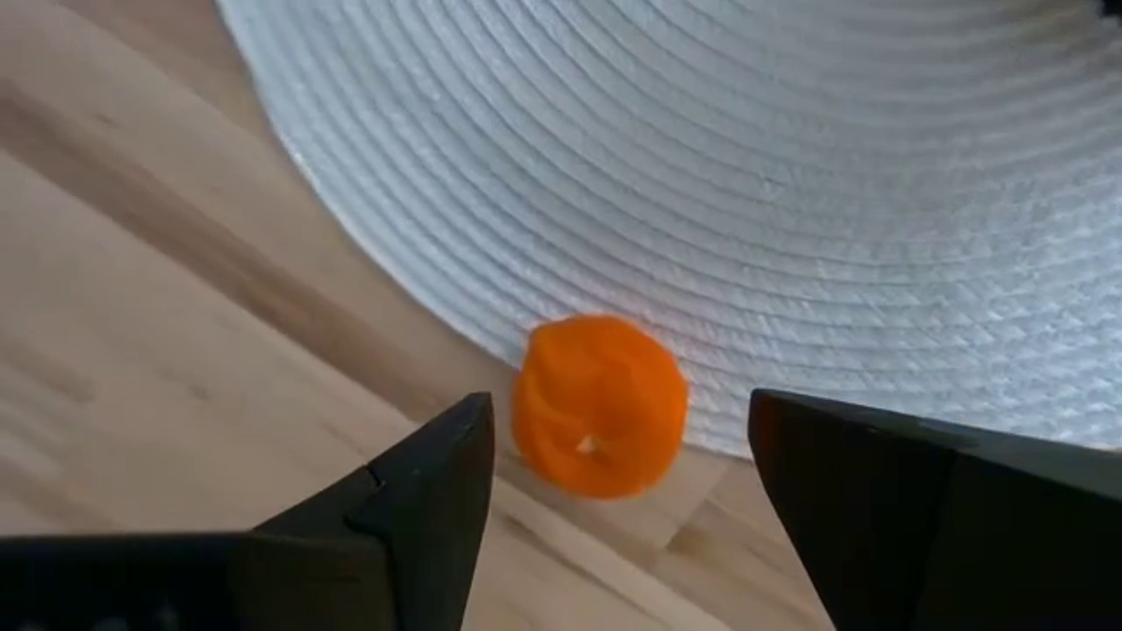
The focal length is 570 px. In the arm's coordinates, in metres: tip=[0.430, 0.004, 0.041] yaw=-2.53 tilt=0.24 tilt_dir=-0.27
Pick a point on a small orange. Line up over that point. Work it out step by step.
Small orange: at (598, 407)
Spot straight below the gripper: (631, 390)
Offset right in the image: about -0.007 m
Offset up in the image: about -0.003 m
Image right, in the arm's axes = (cos(yaw), sin(yaw)) = (cos(-2.53), sin(-2.53)) = (-0.819, -0.574)
Image up, in the arm's axes = (-sin(yaw), cos(yaw)) = (0.574, -0.819)
Move = offset right * image right + offset up * image up = -0.007 * (-0.819, -0.574) + (-0.003) * (0.574, -0.819) = (0.004, 0.006) m
Target = tip + move = (0.430, 0.004) + (0.004, 0.006) = (0.434, 0.010) m
Distance to move = sqrt(0.004^2 + 0.006^2) = 0.007 m
Lined up before moving (within 0.02 m)? 0.007 < 0.02, so yes
